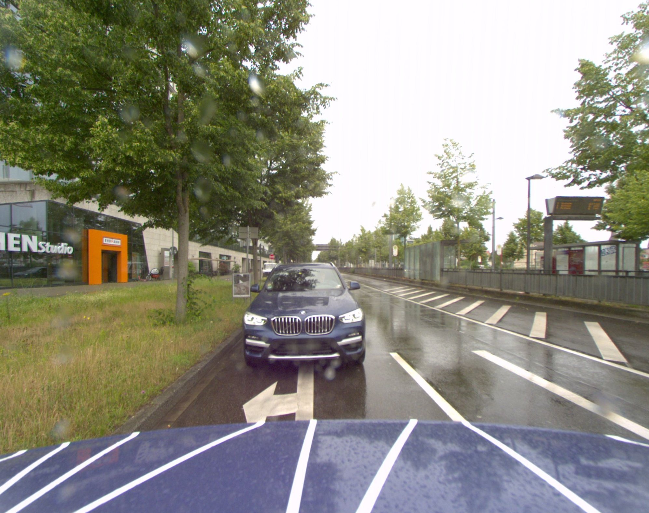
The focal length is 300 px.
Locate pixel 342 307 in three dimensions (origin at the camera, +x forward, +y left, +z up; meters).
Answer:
(4.58, -0.27, -0.80)

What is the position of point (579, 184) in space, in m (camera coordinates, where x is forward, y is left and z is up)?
(9.16, -7.50, 2.10)

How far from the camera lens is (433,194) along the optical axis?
17.6 metres

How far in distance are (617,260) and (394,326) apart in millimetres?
21692

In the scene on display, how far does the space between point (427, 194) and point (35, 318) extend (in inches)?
696

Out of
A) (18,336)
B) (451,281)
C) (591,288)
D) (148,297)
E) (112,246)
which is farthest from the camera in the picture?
(112,246)

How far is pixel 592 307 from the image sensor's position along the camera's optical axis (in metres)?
8.77

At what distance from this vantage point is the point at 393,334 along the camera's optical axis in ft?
23.8

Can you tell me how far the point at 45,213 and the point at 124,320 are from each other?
15793mm

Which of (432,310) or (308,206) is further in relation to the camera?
(308,206)

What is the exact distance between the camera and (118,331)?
249 inches

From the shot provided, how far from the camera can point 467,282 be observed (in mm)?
15702

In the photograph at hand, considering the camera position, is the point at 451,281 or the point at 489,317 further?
the point at 451,281

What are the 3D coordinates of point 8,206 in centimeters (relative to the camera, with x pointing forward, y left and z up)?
(1540, 1695, 264)

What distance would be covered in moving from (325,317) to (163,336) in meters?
3.58

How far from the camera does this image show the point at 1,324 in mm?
6657

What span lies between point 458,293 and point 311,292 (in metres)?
11.4

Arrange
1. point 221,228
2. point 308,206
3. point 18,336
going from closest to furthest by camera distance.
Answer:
1. point 18,336
2. point 221,228
3. point 308,206

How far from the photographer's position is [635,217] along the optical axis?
722 inches

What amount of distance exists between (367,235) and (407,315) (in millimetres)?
37214

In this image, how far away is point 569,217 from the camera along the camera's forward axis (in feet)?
34.8

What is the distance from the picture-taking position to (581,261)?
2304 cm

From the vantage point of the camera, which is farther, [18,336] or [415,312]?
[415,312]
